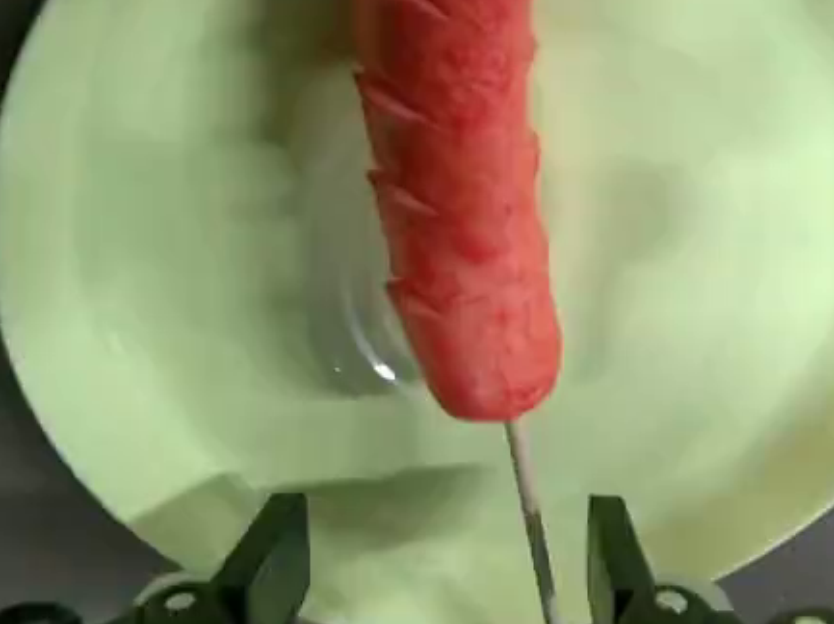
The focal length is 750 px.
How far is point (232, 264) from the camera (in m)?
0.142
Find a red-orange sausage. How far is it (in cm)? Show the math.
Pixel: (447, 103)
Opposite edges: (367, 121), (527, 113)
Size in the image = sqrt((527 - 367)^2 + (121 - 113)^2) = 160 px
Actual size ≈ 2.4 cm
Distance from the camera = focal length * actual size / size in the image = 750 * 2.4 / 160 = 11.2 cm
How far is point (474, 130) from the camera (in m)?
0.107
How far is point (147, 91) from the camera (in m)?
0.124
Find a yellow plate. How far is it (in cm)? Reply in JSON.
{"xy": [796, 199], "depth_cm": 15.3}
